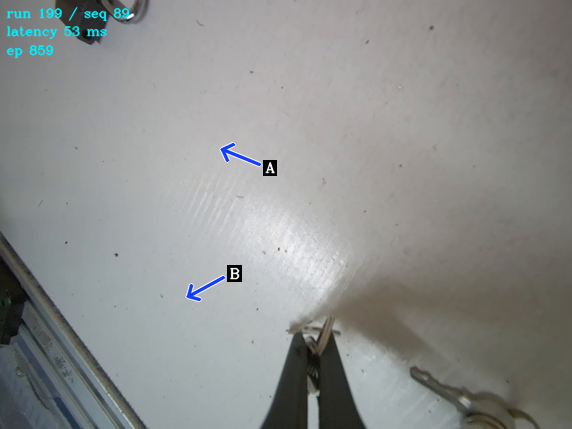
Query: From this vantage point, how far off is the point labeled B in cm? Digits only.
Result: 16.3
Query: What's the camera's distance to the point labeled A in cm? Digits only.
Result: 13.8
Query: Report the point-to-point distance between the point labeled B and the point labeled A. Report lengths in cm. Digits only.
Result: 9.1
